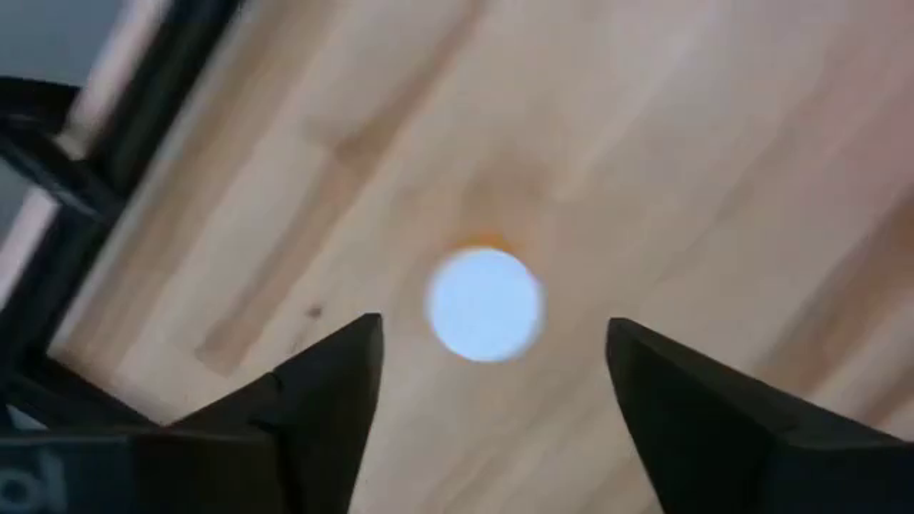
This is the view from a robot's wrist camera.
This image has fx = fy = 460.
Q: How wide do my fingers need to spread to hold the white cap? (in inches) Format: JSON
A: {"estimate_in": 1.8}
